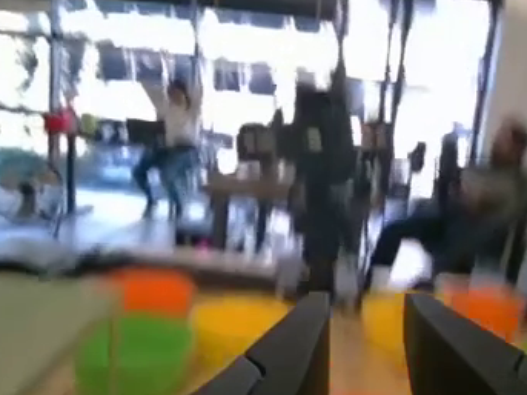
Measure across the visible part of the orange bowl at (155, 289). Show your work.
True size ≈ 10.8 cm
Opposite edges: (114, 287), (194, 296)
Size in pixels = sqrt((194 - 114)^2 + (296 - 287)^2) = 81 px
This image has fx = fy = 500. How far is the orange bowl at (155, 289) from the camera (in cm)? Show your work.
Depth = focal length * true size / size in pixels = 500 * 10.8 / 81 = 66.7 cm
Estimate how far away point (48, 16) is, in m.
4.01
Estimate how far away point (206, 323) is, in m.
0.60
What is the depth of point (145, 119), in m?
4.07
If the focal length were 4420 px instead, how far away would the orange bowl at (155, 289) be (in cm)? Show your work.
Depth = focal length * true size / size in pixels = 4420 * 10.8 / 81 = 589.3 cm
